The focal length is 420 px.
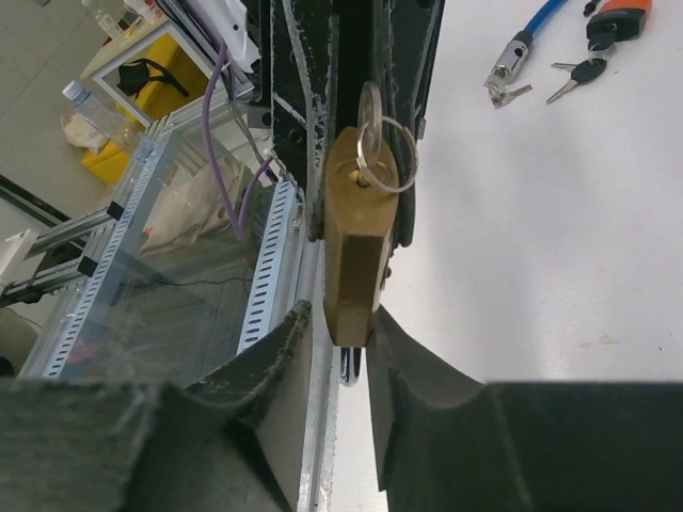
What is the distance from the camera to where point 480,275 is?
0.341m

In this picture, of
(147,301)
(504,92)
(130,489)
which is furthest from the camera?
(147,301)

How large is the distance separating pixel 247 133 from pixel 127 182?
10.45 inches

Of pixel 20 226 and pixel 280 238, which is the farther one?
pixel 20 226

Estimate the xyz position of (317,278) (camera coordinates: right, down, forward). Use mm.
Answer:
(-27, 21, 436)

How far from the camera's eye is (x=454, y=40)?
541 millimetres

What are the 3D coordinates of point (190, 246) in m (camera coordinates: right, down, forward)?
(-0.319, -0.025, 0.866)

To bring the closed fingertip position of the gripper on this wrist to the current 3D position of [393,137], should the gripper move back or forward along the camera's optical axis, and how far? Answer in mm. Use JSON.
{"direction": "back", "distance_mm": 34}

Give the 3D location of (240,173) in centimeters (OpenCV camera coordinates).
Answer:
(-24.8, -20.8, 100.6)

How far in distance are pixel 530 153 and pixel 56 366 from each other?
0.676 metres

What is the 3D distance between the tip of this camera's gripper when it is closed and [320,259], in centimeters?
30.1

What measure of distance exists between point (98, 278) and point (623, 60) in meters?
0.760

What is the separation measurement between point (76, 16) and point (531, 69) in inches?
124.83

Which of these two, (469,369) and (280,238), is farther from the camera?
(280,238)

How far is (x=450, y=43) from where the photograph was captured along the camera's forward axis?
54.0cm

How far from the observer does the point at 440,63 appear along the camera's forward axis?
528mm

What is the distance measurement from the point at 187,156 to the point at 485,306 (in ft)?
2.620

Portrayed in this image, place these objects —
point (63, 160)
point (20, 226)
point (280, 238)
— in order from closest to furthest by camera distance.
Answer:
point (280, 238)
point (20, 226)
point (63, 160)

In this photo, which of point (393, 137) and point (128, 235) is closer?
point (393, 137)

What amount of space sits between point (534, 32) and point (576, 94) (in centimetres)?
12.6

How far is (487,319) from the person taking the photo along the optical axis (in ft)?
1.045

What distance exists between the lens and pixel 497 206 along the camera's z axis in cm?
36.9

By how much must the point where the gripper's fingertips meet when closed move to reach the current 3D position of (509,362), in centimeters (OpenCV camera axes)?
(12.0, 5.6, 14.4)

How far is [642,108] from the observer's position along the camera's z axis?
0.350 metres

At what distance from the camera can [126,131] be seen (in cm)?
82.4

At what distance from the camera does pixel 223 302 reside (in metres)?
0.605

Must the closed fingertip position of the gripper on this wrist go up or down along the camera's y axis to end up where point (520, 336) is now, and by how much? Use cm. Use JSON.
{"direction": "down", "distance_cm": 3.9}
